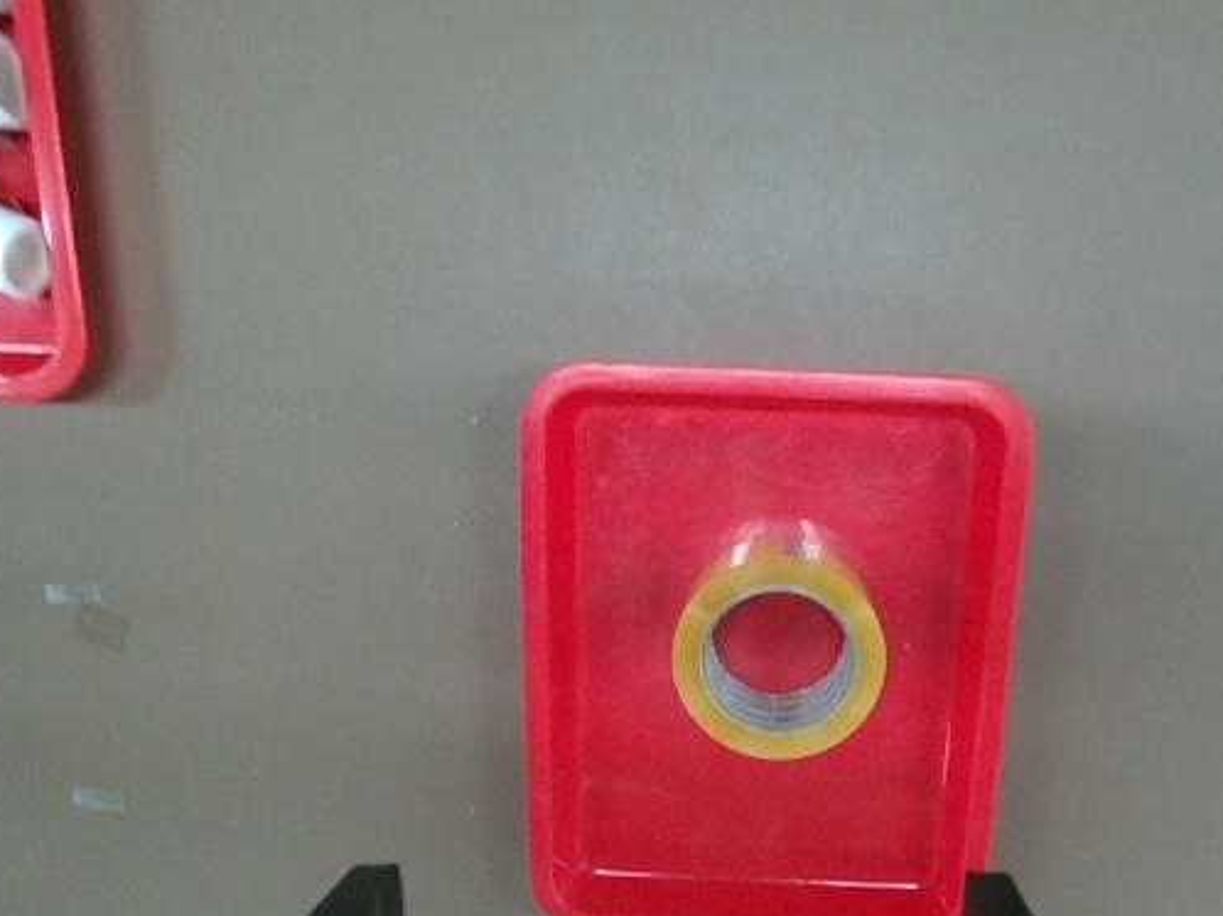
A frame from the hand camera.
If a camera held a short fixed distance away must tile images to capture a whole object, which of the tape or the red tray near 669,833 would need fewer tiles?

the tape

If a lid made to fit the red tray near 669,833 were put over the tape, would it be too small?

no

